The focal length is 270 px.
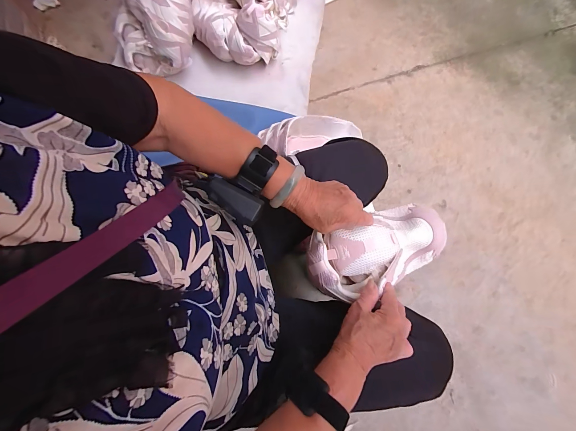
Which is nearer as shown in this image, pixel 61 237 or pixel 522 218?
pixel 61 237

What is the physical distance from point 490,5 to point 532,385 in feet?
4.747

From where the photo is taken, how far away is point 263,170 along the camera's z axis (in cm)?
32.6

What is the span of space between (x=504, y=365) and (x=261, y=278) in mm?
805

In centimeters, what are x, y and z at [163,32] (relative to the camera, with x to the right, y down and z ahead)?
(-39.0, -57.6, 85.1)

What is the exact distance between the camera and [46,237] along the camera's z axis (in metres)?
0.158

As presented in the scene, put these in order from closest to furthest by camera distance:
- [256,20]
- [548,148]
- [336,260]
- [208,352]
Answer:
[208,352], [336,260], [256,20], [548,148]

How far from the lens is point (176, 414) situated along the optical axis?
0.670ft

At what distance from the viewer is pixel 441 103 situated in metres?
1.001

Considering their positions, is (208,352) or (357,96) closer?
(208,352)

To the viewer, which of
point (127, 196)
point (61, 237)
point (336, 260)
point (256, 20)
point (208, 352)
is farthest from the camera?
point (256, 20)

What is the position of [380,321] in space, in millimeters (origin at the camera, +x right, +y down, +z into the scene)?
(109, 125, 319)

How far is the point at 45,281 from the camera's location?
0.504 ft

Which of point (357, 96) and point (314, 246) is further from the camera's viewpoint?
point (357, 96)

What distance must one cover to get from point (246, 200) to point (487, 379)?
33.99 inches

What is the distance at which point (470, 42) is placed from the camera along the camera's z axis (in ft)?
3.581

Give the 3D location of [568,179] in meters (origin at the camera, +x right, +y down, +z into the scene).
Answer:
(0.977, -0.126, 0.944)

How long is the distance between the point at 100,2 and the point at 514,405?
204.0cm

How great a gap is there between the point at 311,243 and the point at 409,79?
95.6 centimetres

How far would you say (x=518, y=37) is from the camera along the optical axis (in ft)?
3.662

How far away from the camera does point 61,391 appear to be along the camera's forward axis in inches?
6.10

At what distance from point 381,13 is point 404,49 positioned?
20.2cm

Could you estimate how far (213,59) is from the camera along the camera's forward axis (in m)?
1.066
